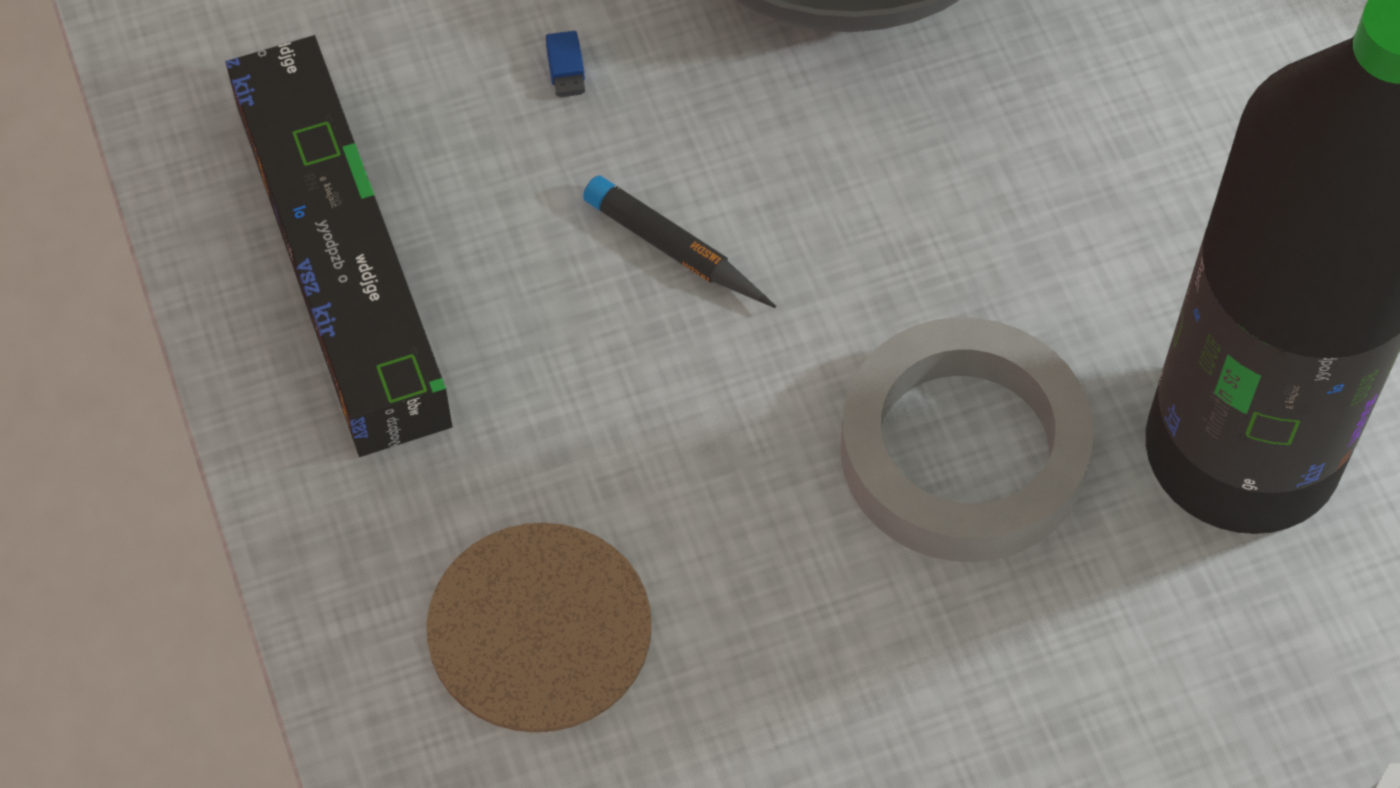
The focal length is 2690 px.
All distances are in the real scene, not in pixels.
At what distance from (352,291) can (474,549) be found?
127 mm

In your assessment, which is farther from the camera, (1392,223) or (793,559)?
(793,559)

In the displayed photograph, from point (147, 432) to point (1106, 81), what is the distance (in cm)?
113.1

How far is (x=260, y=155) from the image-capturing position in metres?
1.22

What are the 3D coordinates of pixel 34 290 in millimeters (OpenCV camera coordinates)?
(-559, -87, 2263)

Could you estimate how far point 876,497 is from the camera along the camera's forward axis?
1153mm

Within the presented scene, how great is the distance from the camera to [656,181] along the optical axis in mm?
1259

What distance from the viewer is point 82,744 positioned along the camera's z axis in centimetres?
206.7

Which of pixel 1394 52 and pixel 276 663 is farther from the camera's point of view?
pixel 276 663

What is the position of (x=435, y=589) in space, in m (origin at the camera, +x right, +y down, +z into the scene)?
(-0.113, 0.084, 1.154)

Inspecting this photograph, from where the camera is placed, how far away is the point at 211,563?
2.14 metres

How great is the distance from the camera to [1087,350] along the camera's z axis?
3.989 feet

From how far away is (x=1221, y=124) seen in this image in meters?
1.27

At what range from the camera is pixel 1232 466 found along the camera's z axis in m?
1.12

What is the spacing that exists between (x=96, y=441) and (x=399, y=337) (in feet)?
3.55

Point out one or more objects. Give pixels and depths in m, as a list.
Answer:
- box [339, 247]: 1.197 m
- coaster [539, 627]: 1.145 m

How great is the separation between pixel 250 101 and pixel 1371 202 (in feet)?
1.73

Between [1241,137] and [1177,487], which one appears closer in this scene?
[1241,137]
